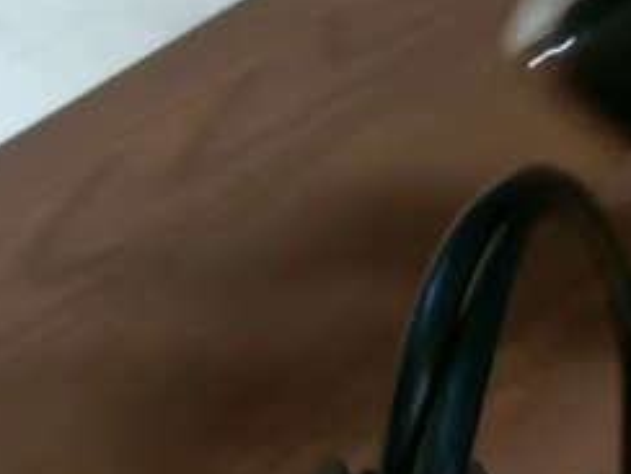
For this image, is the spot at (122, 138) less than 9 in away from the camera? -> no
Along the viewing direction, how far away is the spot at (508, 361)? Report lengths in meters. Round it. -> approximately 0.43 m
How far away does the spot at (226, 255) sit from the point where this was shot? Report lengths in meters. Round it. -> approximately 0.49 m
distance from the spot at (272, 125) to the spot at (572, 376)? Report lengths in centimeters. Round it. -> approximately 25 cm
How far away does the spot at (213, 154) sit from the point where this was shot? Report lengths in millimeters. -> approximately 541 mm
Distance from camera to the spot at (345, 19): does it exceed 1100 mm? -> no
